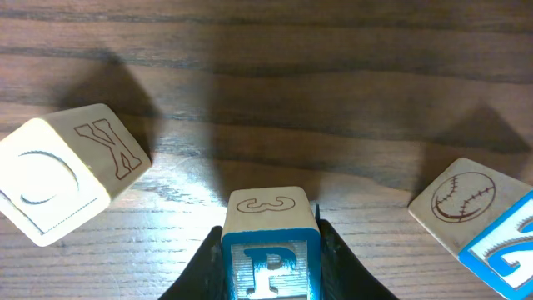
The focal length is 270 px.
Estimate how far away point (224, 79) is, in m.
0.096
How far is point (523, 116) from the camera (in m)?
0.100
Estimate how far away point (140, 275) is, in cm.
11.9
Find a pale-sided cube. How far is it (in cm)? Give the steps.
Location: (271, 233)
Opposite edges: (221, 243), (319, 243)
Apparent size = 319 - 221 = 98 px
Actual size ≈ 3.0 cm
Distance from the camera = focal length * actual size / apparent size = 270 * 3.0 / 98 = 8.3 cm
